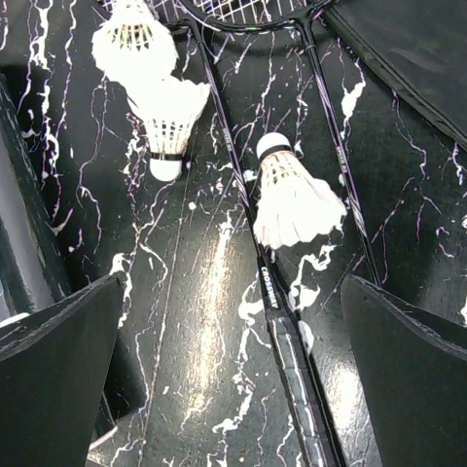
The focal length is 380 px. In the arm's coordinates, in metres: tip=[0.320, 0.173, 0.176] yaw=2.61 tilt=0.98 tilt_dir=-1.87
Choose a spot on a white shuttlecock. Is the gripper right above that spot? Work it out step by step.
White shuttlecock: pixel (299, 208)
Going straight down, the gripper lands at: (303, 275)
Offset right in the picture ≈ 0.003 m
Offset up in the picture ≈ 0.048 m
Picture right, in the arm's axes = (cos(yaw), sin(yaw)) = (cos(2.61), sin(2.61)) = (-0.862, 0.507)
Picture up, in the arm's axes = (-sin(yaw), cos(yaw)) = (-0.507, -0.862)
Move = offset right · picture right + offset up · picture up = 0.003 · (-0.862, 0.507) + 0.048 · (-0.507, -0.862) = (-0.027, -0.040) m
Goal = tip + move = (0.320, 0.173) + (-0.027, -0.040) = (0.293, 0.133) m
Distance to move = √((-0.027)² + (-0.040)²) = 0.048 m
Lined up (within 0.02 m)? 0.048 ≥ 0.02, so no
